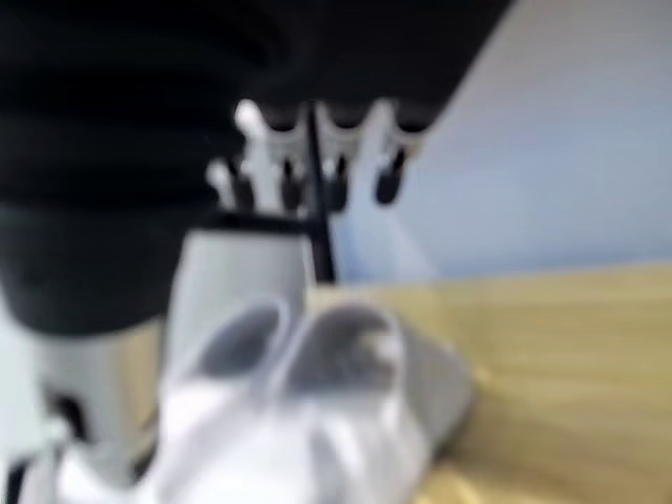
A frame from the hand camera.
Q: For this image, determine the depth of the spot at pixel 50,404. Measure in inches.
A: 3.2
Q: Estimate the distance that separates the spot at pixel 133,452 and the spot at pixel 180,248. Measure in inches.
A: 3.0
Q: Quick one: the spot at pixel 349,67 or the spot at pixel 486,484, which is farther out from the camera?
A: spot at pixel 486,484
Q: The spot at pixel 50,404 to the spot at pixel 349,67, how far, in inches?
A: 4.1
